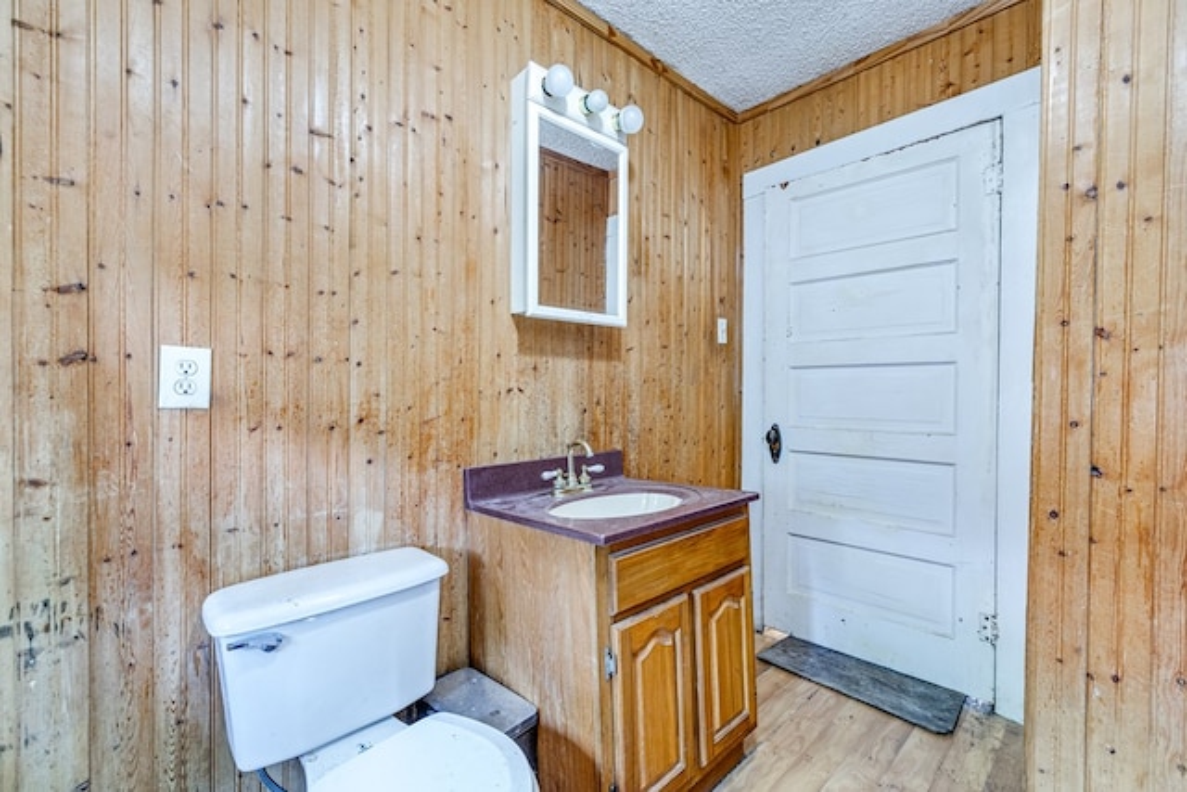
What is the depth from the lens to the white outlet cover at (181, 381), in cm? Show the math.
Edges: (183, 346), (183, 409)
Actual size across the view ≈ 13.0 cm
Size in pixels = 409 − 346 = 63 px
Focal length ≈ 550 px
Depth = focal length × actual size / size in pixels = 550 × 13.0 / 63 = 113.5 cm
